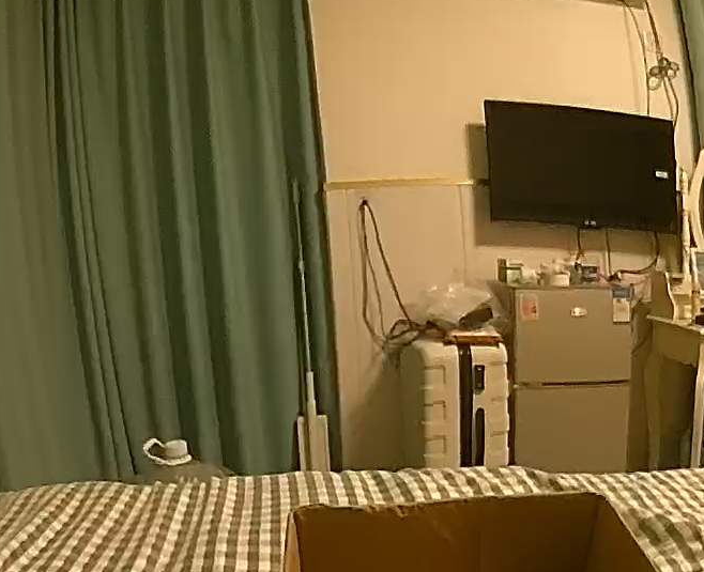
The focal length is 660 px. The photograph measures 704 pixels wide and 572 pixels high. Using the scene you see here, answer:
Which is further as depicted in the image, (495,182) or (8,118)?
(495,182)

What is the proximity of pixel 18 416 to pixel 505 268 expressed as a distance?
1.598m

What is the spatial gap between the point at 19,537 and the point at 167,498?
0.542ft

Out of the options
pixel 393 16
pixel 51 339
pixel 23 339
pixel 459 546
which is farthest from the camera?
pixel 393 16

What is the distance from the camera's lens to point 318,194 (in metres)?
2.320

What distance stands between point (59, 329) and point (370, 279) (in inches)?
43.07

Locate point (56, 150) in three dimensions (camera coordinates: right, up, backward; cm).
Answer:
(-104.6, 55.6, -222.6)

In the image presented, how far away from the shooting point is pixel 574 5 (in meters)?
2.300

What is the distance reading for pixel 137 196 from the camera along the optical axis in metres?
2.318

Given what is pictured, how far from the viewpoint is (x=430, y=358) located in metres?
1.882

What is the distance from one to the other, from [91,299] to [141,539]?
1.903 meters

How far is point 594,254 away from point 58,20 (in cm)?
213.7

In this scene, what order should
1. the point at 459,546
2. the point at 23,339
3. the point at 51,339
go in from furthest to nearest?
1. the point at 51,339
2. the point at 23,339
3. the point at 459,546

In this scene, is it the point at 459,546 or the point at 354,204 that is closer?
the point at 459,546

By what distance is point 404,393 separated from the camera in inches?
84.34

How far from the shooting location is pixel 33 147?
6.648ft

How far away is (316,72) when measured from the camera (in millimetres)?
2319

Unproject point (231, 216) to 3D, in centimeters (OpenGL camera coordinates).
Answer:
(-41.8, 25.7, -232.1)

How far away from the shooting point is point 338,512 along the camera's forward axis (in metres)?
0.400

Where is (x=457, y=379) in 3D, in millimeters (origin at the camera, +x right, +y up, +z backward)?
(307, -263, -1891)

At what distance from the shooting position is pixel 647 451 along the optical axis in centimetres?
223.6

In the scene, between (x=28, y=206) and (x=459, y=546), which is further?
(x=28, y=206)

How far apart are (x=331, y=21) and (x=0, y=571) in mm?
2242
